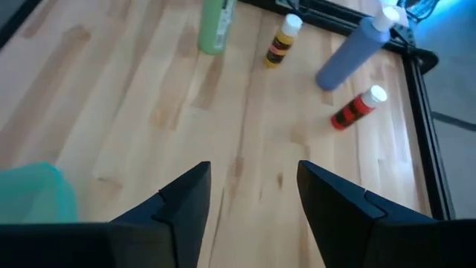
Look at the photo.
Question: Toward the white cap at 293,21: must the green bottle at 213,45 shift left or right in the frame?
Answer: right

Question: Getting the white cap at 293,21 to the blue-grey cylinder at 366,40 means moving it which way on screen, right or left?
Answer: right

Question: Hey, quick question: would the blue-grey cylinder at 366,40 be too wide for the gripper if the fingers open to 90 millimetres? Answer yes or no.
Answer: no

